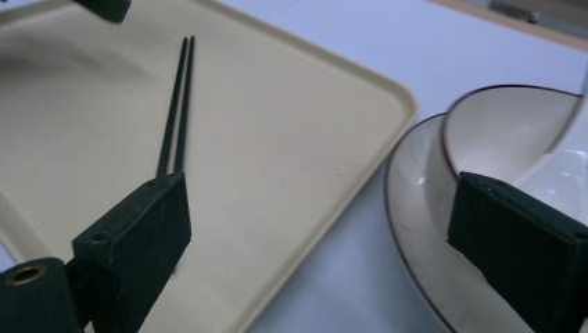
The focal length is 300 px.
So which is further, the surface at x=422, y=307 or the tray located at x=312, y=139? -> the tray located at x=312, y=139
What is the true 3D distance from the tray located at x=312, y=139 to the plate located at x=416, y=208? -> 8.5 centimeters
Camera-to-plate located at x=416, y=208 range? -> 17.3 centimeters
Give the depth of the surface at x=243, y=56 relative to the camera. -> 28.6 centimeters
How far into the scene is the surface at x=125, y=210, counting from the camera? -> 6.9 centimeters
